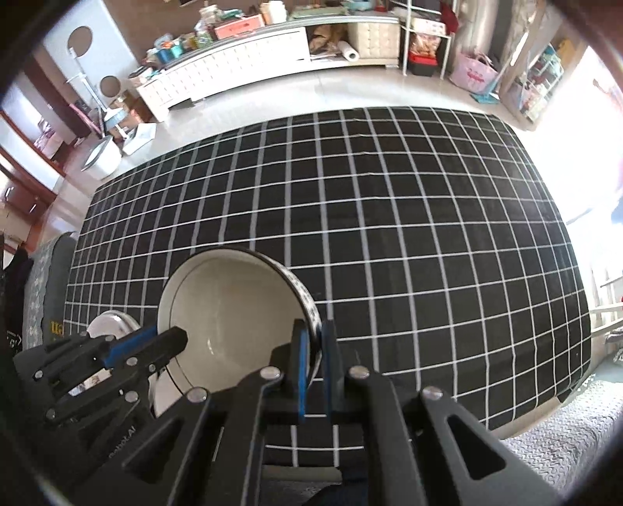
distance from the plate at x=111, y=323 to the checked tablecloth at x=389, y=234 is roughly 45.3 centimetres
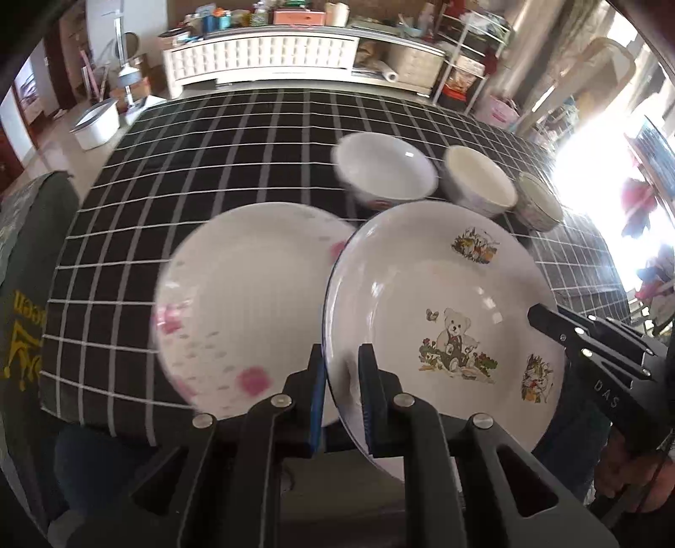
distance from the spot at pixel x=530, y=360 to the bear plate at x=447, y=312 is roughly 8.2 centimetres
